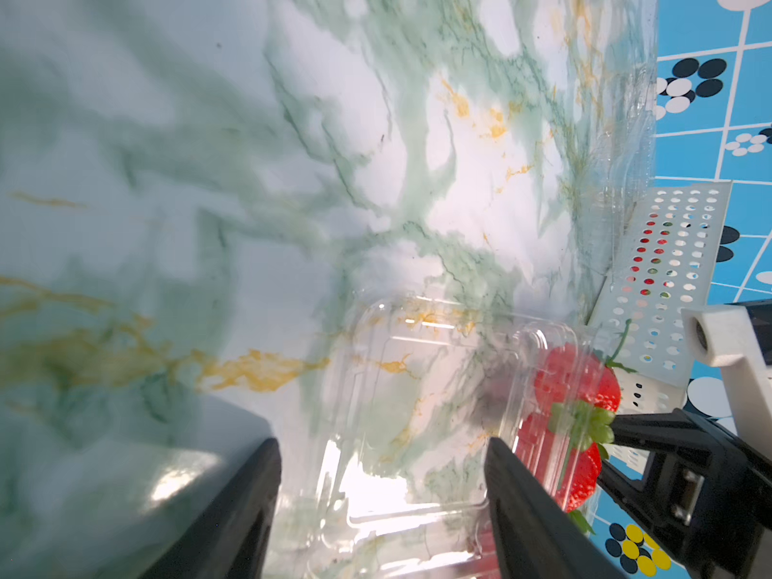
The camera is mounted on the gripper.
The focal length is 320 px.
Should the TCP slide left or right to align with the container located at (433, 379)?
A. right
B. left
A
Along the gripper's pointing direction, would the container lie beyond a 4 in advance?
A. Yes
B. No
B
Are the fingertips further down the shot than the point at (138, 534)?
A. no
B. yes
A
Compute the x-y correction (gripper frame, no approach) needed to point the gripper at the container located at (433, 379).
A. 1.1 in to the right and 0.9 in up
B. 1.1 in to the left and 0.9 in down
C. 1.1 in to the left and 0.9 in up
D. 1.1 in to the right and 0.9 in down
D
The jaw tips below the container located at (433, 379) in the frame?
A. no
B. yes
B
